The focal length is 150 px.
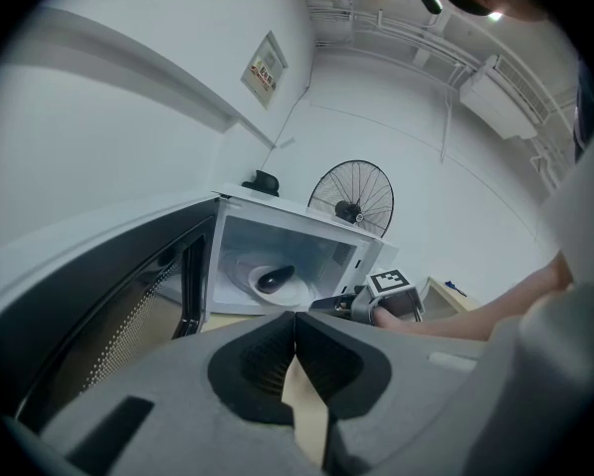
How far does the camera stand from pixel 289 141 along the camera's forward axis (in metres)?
1.557

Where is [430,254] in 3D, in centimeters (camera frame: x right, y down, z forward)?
(158.3, 19.1, 145.7)

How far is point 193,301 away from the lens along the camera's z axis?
0.190m

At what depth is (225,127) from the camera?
3.113ft

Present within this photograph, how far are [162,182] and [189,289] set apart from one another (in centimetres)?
94.0

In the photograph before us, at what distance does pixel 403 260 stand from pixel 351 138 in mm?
1482

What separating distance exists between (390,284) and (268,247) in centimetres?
42.5

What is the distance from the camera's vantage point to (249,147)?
120.2cm

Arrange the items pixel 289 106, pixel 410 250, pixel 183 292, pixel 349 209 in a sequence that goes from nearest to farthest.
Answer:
pixel 183 292, pixel 349 209, pixel 289 106, pixel 410 250

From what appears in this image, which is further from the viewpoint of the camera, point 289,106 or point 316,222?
point 289,106

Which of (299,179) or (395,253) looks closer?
(395,253)

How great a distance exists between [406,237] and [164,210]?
6.325 feet

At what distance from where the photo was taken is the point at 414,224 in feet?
4.741

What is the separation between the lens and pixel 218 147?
99.4 centimetres

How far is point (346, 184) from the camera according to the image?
104.5 cm

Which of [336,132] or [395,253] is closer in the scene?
[395,253]

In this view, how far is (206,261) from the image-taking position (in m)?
0.195

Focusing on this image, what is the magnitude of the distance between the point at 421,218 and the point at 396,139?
2.992 feet

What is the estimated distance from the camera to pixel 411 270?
5.055 feet

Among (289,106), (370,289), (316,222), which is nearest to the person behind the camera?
(370,289)

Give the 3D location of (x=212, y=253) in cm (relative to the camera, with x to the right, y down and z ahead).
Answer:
(-13.8, 2.5, 22.5)

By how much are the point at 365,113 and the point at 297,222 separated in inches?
75.02

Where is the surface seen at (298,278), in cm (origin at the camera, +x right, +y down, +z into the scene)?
(0.6, 12.6, 45.8)
